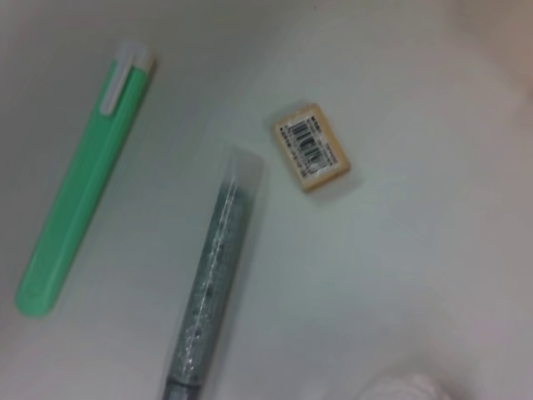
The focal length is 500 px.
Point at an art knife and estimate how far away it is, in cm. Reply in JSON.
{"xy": [68, 212], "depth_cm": 21.7}
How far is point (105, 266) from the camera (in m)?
0.219
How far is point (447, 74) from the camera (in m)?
0.219
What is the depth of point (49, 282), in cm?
21.4
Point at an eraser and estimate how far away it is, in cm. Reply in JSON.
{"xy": [313, 147], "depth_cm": 21.0}
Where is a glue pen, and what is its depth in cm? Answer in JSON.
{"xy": [207, 292], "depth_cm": 20.1}
